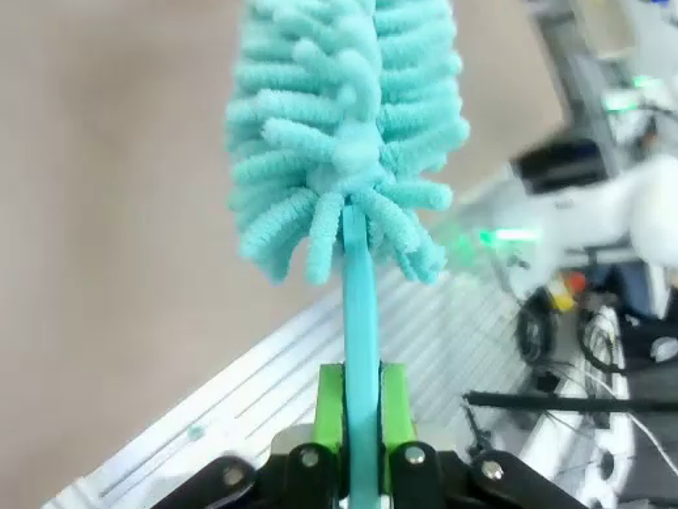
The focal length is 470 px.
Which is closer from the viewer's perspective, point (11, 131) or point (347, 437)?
point (347, 437)

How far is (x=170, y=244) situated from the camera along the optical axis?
373 millimetres

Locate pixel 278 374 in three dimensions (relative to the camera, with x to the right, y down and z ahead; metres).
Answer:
(-0.077, 0.151, 0.583)

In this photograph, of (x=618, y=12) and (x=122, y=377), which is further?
(x=618, y=12)

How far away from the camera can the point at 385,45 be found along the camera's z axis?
0.133 m

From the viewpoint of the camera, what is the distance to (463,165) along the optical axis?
0.649m

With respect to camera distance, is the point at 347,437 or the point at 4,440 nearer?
the point at 347,437

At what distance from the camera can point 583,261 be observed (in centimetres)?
92.7

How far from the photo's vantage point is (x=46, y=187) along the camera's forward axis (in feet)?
1.014

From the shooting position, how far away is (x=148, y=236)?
14.20 inches

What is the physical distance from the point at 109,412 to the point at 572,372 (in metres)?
0.934

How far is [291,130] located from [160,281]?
0.926ft

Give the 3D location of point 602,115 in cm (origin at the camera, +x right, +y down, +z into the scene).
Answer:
(101.7, -55.1, 159.7)

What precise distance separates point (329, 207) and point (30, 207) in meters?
0.286

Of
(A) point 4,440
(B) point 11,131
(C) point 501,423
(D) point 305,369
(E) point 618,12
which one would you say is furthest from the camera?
(E) point 618,12

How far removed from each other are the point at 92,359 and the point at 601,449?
1132 mm

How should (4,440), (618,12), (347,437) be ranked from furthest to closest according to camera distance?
(618,12), (4,440), (347,437)

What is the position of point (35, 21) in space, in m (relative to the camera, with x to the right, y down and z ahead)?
(-0.250, -0.194, 0.301)

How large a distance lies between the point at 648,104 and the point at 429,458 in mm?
1947

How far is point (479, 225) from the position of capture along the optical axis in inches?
35.43

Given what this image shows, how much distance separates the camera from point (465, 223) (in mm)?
872

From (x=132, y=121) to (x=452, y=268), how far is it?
2.027 feet

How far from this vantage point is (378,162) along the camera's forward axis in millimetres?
131
